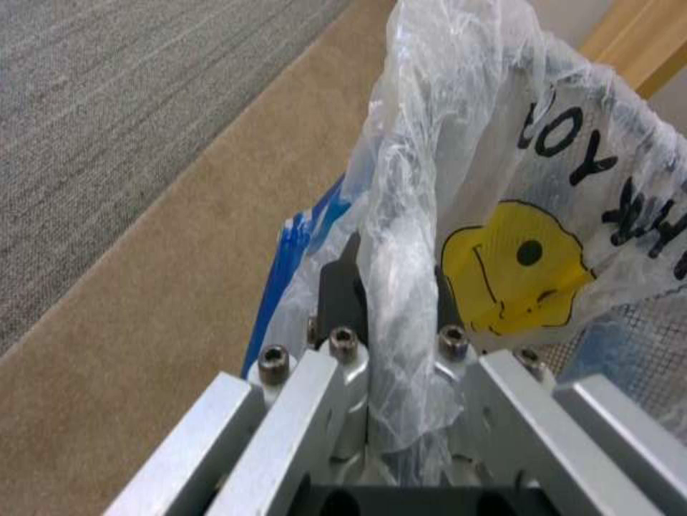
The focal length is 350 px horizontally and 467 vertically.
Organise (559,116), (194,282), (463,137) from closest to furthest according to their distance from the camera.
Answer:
(463,137) < (559,116) < (194,282)

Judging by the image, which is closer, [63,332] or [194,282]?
[63,332]

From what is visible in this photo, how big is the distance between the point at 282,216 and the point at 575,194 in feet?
1.647

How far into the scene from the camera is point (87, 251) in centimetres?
47.6

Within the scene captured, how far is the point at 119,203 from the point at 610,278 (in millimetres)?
586

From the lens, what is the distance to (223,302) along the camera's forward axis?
0.527 m

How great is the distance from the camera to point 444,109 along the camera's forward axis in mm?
126

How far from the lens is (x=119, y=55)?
0.621 meters

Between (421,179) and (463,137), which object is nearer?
(421,179)

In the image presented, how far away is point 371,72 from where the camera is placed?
944 mm

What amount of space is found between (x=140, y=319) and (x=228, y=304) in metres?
0.117

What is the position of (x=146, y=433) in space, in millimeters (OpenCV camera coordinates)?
(-239, 156, 424)

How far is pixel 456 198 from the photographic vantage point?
18.9cm

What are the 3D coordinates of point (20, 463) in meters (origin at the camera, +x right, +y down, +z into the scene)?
(-0.340, 0.159, 0.368)

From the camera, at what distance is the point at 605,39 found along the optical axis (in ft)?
2.385

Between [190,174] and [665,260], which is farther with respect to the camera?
[190,174]

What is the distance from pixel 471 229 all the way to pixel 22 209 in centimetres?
56.4

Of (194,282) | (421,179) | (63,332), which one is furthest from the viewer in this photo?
(194,282)

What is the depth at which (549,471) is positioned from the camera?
0.061 metres

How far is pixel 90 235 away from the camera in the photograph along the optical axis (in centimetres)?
48.6

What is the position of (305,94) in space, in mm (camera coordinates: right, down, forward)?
(-85, -284, 792)

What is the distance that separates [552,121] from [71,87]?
2.240 feet

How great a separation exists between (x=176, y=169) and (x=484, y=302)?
1.719ft
